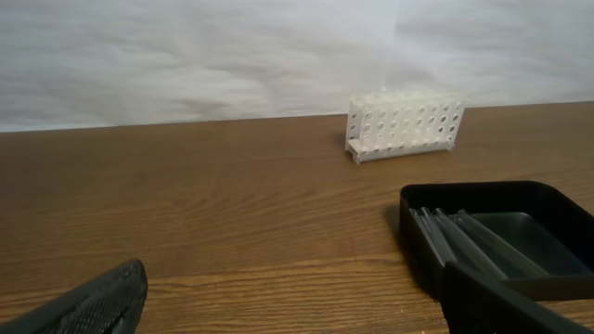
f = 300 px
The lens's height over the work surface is 24.9 cm.
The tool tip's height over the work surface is 16.7 cm.
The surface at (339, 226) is 0.0 cm above the work surface.
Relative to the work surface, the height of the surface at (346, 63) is 10.8 cm.
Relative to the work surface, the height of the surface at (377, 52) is 12.8 cm.
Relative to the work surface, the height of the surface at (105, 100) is 5.5 cm.
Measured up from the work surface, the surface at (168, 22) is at 18.9 cm.
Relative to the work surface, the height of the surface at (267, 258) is 0.0 cm.
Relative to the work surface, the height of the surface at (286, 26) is 17.7 cm.
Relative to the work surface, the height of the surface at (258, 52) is 13.4 cm.
